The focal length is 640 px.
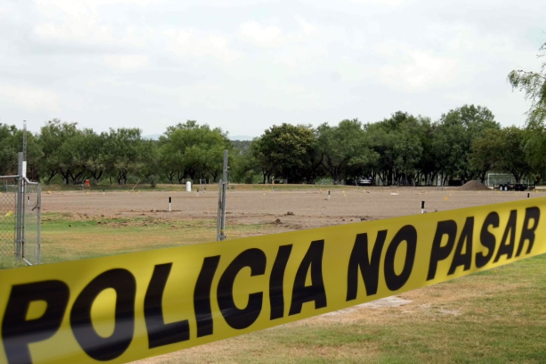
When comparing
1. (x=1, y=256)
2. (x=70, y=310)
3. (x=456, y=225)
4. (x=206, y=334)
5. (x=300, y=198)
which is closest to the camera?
(x=70, y=310)

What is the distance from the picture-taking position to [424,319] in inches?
291

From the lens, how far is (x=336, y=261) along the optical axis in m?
4.39

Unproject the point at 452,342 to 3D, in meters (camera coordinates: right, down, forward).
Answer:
(1.76, 1.57, 6.29)

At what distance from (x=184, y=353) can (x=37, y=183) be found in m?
8.11

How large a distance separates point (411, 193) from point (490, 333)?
60.0 meters

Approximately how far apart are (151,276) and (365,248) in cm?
176

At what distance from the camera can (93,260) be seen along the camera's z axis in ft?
10.4

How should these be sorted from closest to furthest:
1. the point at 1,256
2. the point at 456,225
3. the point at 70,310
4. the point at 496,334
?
the point at 70,310, the point at 456,225, the point at 496,334, the point at 1,256

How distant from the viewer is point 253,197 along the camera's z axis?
55.1 meters

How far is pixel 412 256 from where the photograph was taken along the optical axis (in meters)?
4.93

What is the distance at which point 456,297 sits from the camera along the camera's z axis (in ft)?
28.3

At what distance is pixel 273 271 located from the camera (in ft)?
13.2

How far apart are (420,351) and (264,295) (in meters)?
2.59

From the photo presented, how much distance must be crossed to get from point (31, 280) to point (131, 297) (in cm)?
56

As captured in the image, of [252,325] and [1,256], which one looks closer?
[252,325]

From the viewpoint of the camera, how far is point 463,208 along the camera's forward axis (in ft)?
17.1

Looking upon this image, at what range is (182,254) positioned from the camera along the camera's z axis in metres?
3.50

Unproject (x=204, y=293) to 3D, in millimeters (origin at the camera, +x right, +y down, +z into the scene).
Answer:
(-387, 631, 3643)

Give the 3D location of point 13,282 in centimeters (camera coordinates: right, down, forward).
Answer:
(-115, 44, 284)

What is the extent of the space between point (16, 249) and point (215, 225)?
463 inches

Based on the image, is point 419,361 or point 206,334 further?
point 419,361

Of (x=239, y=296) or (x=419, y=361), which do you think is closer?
(x=239, y=296)
